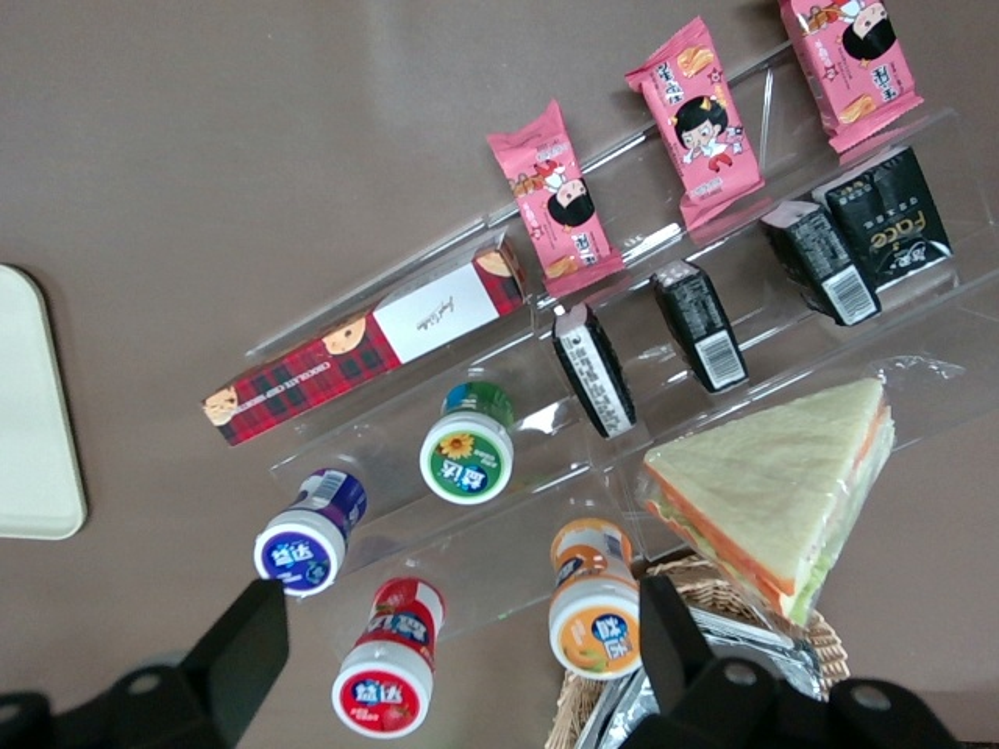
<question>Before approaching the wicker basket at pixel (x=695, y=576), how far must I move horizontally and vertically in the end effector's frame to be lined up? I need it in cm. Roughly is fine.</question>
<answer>17 centimetres right; 16 centimetres down</answer>
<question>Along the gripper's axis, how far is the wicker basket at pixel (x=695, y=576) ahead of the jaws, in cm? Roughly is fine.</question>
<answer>approx. 34 centimetres</answer>
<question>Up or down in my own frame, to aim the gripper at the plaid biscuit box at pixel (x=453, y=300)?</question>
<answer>up</answer>
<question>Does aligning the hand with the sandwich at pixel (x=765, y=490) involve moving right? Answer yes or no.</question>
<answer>yes</answer>
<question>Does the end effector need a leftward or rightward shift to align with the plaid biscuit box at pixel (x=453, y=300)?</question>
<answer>left</answer>
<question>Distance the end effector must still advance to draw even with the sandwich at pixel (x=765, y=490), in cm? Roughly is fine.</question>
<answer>approx. 14 centimetres</answer>
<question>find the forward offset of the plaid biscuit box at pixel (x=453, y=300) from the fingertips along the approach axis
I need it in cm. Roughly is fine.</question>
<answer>approx. 24 centimetres</answer>
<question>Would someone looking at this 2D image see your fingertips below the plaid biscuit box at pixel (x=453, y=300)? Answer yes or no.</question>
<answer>yes</answer>
